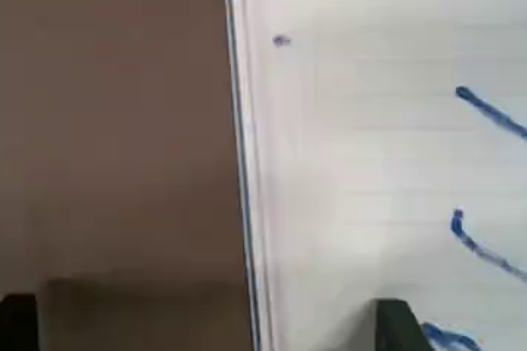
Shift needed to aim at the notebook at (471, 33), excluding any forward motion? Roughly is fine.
2 inches right and 3 inches up, roughly.
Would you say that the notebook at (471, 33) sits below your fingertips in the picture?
No.
